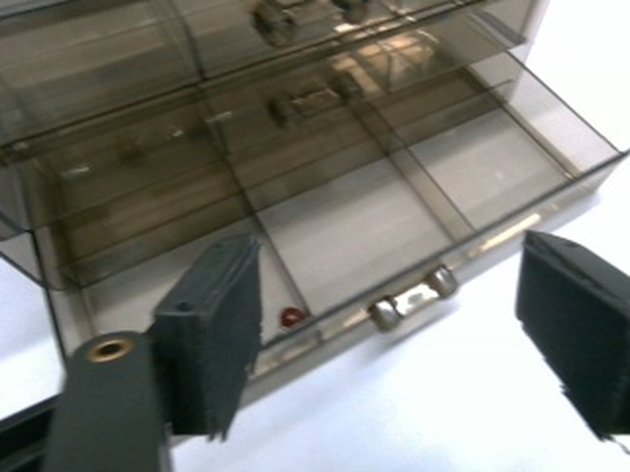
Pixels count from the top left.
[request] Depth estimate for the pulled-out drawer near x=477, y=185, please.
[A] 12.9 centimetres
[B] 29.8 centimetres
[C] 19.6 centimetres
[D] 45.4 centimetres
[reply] C
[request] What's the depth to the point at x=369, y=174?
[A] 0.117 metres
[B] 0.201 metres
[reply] B
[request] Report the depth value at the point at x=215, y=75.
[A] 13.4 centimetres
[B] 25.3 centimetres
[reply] A
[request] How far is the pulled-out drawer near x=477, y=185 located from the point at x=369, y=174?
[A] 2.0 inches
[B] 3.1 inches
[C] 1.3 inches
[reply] A
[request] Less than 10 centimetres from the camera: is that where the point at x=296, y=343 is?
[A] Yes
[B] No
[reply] B
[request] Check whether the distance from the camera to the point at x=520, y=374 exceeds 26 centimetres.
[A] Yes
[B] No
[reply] B
